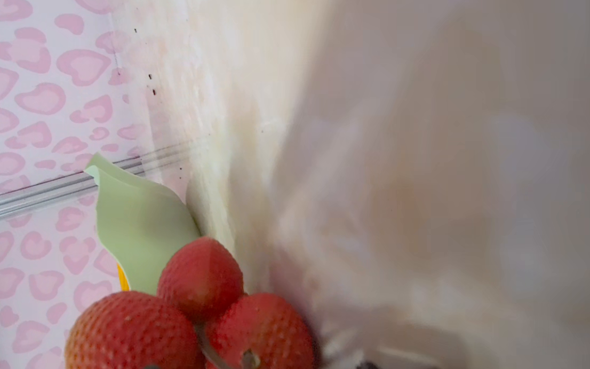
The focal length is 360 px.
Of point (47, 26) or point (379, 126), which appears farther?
point (47, 26)

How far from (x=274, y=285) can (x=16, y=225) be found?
2.590ft

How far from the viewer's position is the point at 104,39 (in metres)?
0.511

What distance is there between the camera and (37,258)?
680 millimetres

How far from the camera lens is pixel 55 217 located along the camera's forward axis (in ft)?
2.361

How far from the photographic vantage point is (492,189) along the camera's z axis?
0.171 feet

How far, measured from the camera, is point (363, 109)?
0.070 metres

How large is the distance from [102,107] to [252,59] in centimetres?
62.2

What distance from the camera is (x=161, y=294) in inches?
5.07

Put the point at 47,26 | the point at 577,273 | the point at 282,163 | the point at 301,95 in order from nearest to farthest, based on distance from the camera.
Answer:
the point at 577,273 < the point at 301,95 < the point at 282,163 < the point at 47,26

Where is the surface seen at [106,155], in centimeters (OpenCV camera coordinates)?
(-41.3, -6.0, 74.2)

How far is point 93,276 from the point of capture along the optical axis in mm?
698

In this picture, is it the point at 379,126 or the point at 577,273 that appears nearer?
the point at 577,273

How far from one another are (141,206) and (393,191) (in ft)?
0.708

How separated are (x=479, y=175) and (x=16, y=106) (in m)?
0.684

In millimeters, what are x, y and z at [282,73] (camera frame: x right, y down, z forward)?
(-4, -27, 93)

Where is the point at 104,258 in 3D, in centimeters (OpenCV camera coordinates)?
(-40.4, 14.5, 71.7)

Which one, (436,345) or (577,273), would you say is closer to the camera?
(577,273)

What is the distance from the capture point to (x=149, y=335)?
0.325 feet

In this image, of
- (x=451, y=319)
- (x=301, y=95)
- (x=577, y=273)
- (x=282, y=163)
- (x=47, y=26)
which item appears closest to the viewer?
(x=577, y=273)

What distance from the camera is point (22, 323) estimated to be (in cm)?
63.0

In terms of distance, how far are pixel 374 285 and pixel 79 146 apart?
0.751 meters

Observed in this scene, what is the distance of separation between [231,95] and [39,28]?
1.587ft
